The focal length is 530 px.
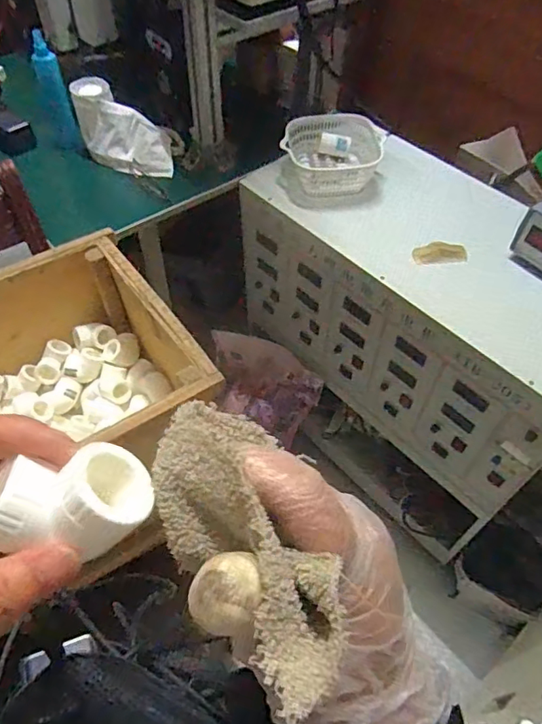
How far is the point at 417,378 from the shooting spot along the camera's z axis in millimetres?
945

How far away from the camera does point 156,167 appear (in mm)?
1049

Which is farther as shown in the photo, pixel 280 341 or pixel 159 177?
pixel 280 341

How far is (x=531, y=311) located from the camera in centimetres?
85.1

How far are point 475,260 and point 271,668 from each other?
87.1cm

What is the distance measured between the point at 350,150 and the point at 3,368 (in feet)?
2.448

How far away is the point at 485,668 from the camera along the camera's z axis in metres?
1.208

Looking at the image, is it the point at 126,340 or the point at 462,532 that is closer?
the point at 126,340

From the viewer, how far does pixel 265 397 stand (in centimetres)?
138.8

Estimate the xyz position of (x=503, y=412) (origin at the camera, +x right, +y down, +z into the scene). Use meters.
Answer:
(0.361, 0.078, 0.820)

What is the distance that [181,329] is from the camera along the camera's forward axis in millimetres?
588

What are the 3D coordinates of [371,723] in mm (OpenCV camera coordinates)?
(35, 125, 180)

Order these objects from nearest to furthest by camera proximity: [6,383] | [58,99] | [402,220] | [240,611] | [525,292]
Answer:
[240,611] → [6,383] → [525,292] → [402,220] → [58,99]

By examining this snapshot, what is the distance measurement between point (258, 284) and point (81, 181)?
1.426ft

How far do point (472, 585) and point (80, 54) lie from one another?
1.473 meters

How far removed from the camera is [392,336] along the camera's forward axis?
0.933 m

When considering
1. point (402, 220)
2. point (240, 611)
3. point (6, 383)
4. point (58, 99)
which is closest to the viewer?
point (240, 611)

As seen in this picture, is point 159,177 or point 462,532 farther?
point 462,532

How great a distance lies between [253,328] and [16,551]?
3.856 ft

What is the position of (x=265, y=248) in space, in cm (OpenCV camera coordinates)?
(-1.2, -23.6, 109.9)

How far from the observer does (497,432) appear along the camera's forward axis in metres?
0.852

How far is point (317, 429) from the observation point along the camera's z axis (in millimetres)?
1465

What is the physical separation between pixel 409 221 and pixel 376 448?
637 mm
